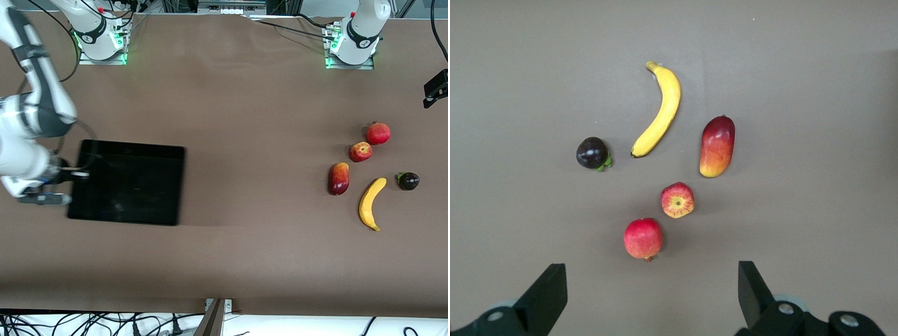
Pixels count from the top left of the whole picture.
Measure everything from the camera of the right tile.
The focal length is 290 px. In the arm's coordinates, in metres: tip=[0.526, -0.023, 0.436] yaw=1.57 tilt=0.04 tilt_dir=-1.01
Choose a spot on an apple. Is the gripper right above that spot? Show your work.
Apple: pixel (677, 199)
Spot straight below the gripper: (674, 166)
Offset right in the image ≈ 0.006 m
Offset up in the image ≈ -0.057 m
Image right, in the arm's axes = (cos(yaw), sin(yaw)) = (cos(1.57), sin(1.57)) = (0.001, 1.000)
Image up, in the arm's axes = (-sin(yaw), cos(yaw)) = (-1.000, 0.001)
Move = offset right * image right + offset up * image up = 0.006 * (0.001, 1.000) + (-0.057) * (-1.000, 0.001) = (0.057, 0.006) m
New position = tip + move = (0.526, -0.023) + (0.057, 0.006) = (0.583, -0.017) m
Length of the move = sqrt(0.057^2 + 0.006^2) = 0.057 m
Lined up (within 0.02 m)? 0.057 >= 0.02, so no
